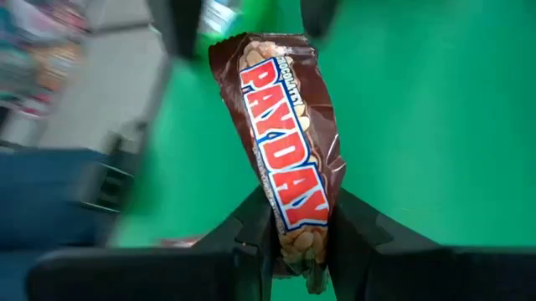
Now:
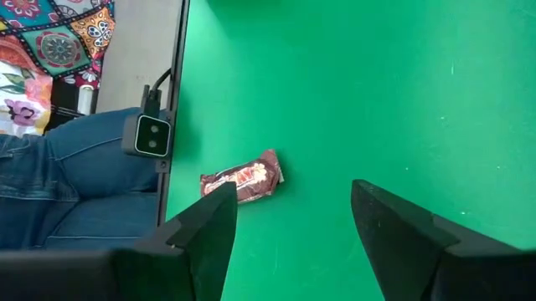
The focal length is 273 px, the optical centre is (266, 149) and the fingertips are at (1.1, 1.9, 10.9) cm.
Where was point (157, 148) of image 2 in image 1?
[111, 202]
